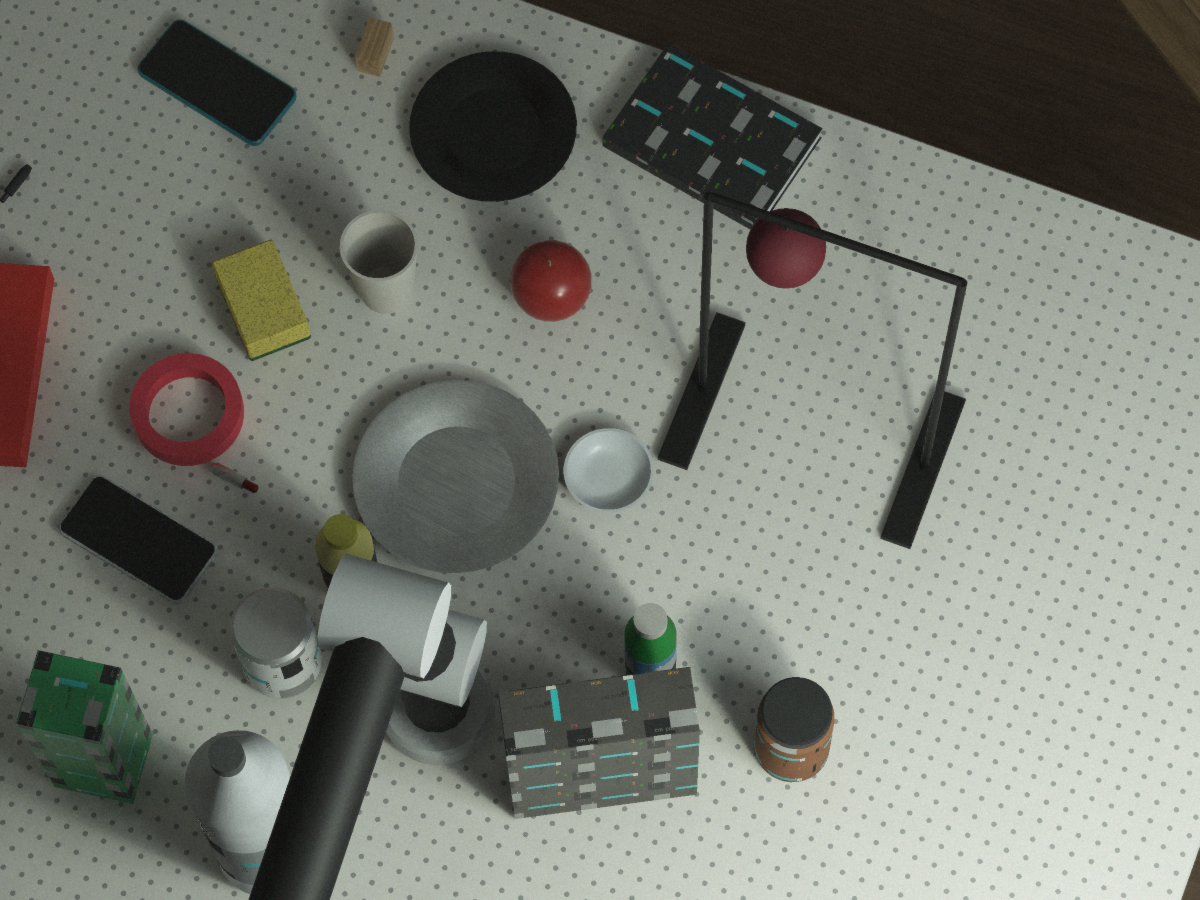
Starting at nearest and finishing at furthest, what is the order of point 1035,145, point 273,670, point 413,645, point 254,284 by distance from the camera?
1. point 413,645
2. point 273,670
3. point 254,284
4. point 1035,145

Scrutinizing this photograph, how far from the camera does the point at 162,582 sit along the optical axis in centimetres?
318.4

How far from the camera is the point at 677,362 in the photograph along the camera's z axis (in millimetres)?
3266

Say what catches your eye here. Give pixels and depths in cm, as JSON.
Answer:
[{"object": "phone", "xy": [138, 539], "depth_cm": 320.0}, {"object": "bowl", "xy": [608, 470], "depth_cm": 322.3}]

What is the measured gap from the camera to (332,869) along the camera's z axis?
2.654 metres

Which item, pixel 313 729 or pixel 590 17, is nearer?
pixel 313 729

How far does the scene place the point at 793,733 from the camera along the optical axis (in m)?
3.009

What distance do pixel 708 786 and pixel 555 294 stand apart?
49.0 cm

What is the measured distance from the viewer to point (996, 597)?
125.04 inches

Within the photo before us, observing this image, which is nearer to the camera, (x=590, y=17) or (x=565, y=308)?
(x=565, y=308)

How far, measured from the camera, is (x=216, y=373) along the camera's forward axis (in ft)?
10.640

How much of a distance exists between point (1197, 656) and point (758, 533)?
0.423 m

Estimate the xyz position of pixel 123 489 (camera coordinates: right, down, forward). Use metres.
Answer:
(-0.451, 0.037, 3.219)

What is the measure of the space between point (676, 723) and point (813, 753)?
17.1 centimetres

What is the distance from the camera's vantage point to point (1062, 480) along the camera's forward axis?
3217 mm

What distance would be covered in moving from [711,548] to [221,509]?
46.5 cm

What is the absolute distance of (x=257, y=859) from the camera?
9.714 feet

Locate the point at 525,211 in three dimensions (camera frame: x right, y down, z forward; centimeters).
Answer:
(-7.3, -23.3, 332.6)
